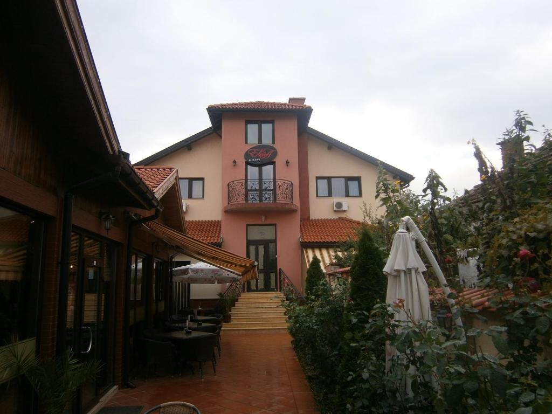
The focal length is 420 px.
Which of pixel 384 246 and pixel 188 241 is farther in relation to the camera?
pixel 384 246

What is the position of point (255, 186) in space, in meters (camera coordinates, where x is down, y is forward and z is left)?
(-1.09, 22.02, 1.06)

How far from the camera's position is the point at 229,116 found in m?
22.4

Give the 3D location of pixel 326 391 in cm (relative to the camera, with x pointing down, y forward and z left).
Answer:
(273, 619, -75)

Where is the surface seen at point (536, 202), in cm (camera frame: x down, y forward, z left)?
(-5, 429, -267)

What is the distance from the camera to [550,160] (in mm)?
4285

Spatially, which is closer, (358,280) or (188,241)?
(358,280)

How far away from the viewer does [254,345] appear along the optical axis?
42.3 feet

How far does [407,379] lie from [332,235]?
17.0 metres

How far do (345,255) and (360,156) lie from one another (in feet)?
27.1

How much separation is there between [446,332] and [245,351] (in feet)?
30.9

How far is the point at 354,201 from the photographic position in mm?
23125

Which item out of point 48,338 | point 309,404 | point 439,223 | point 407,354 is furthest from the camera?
point 309,404

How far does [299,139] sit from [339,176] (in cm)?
313

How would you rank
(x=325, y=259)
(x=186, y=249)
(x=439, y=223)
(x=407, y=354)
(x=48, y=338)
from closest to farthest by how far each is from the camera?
(x=407, y=354), (x=48, y=338), (x=439, y=223), (x=186, y=249), (x=325, y=259)

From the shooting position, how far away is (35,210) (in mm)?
4242

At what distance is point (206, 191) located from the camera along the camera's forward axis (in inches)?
906

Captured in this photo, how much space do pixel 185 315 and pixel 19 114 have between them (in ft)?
35.2

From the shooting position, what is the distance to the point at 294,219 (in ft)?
71.6

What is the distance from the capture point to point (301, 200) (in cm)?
2327

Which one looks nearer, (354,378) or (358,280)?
(354,378)

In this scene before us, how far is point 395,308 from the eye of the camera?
3.91 meters

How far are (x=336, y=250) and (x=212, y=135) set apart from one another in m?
10.6
